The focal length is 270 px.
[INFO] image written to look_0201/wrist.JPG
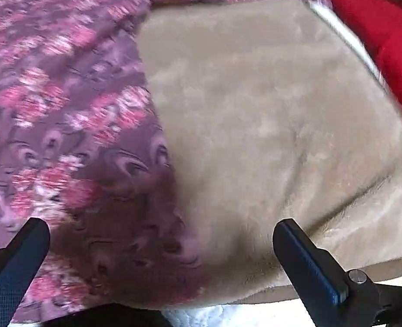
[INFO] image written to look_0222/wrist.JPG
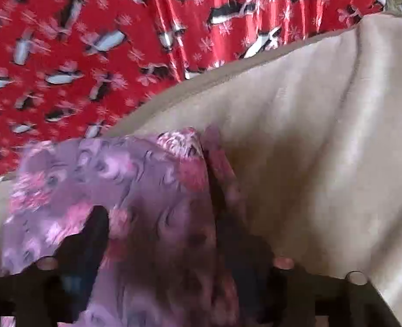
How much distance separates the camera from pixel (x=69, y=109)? The depth is 32.8 centimeters.
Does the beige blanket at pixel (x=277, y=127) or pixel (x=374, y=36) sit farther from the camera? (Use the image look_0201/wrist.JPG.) Pixel (x=374, y=36), I'd say.
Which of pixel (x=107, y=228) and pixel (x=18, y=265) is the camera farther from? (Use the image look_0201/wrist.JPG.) That's pixel (x=107, y=228).
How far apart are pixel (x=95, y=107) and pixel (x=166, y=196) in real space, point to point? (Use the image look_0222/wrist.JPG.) Close to 23.5 centimeters.
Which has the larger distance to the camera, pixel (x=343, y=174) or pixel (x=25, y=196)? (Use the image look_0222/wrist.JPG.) Pixel (x=25, y=196) is further.
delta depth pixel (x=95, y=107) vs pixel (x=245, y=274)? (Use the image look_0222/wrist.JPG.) That's about 24.8 centimeters.
